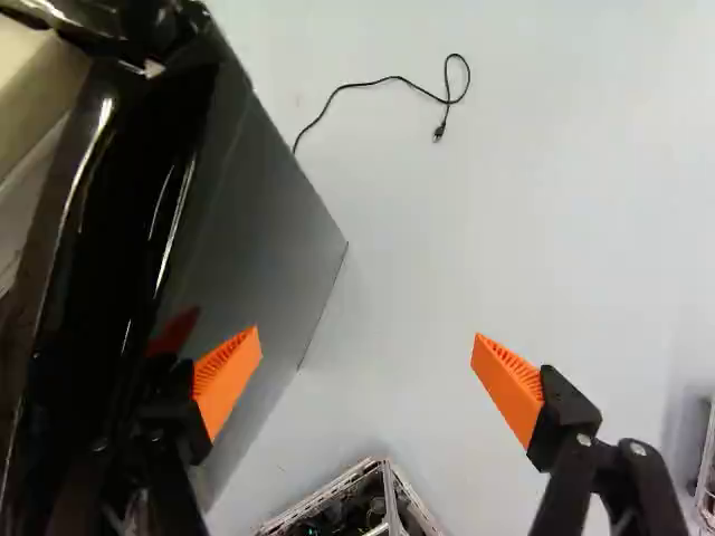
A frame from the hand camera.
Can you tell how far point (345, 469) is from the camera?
918 millimetres
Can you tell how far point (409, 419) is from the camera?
918 millimetres
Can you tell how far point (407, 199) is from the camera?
900 millimetres
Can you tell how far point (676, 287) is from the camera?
930 millimetres
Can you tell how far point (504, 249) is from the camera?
912 millimetres
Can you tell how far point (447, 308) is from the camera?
915 millimetres
